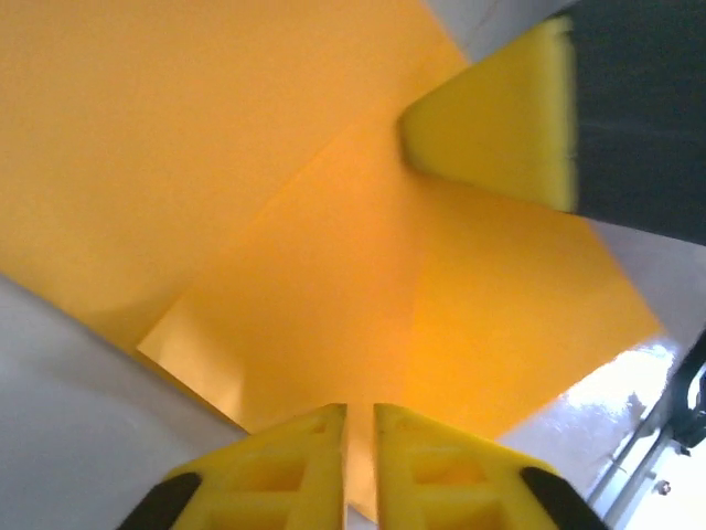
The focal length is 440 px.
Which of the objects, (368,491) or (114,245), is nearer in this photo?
(114,245)

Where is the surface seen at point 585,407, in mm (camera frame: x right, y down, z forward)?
(110, 68, 205)

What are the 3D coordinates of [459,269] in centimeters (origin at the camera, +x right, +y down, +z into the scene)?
(3.0, 0.2, 12.2)

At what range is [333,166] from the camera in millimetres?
103

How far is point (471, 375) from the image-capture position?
0.13 metres

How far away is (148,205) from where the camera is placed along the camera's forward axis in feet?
0.27

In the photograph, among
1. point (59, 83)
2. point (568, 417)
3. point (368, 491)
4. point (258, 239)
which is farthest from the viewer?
point (568, 417)

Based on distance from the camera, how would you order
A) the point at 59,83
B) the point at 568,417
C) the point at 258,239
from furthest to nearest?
the point at 568,417, the point at 258,239, the point at 59,83

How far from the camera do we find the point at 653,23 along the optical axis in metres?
0.07

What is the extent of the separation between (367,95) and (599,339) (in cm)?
9.6

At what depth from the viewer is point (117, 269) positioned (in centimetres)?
8.0

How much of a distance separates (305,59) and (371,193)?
35 mm

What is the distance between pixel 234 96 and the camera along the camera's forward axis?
0.285 feet

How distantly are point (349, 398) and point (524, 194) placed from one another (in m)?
0.07

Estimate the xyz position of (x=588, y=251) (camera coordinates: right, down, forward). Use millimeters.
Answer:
(65, -4, 120)

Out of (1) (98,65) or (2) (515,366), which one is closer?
(1) (98,65)

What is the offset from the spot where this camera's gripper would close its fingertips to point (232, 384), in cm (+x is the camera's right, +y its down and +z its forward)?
(-2.9, -0.8, 0.3)

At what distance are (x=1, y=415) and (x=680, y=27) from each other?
13.2cm

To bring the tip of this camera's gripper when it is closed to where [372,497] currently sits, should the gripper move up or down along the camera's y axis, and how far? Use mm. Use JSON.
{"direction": "down", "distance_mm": 34}

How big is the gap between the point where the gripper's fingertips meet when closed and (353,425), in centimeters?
2.7

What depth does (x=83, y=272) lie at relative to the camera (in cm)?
7.7

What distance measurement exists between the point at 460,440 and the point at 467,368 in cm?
5.7

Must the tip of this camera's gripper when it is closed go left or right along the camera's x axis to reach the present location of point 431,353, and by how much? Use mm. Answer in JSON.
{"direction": "right", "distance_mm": 21}

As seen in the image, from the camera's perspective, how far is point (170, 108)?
0.08 m

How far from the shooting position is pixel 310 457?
0.07m

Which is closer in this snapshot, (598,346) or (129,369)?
(129,369)
